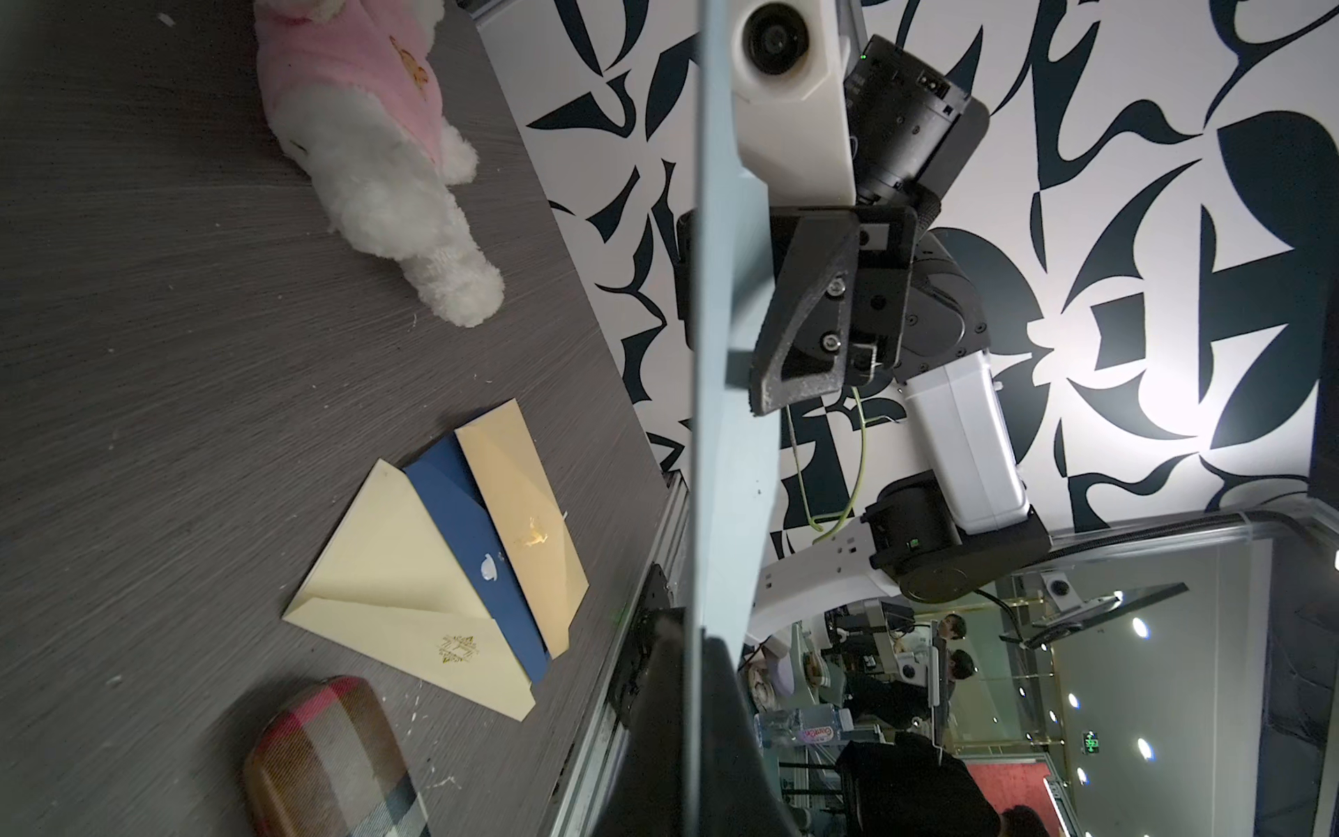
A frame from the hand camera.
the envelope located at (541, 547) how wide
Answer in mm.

57

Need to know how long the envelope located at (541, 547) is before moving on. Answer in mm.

209

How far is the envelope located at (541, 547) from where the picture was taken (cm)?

43.4

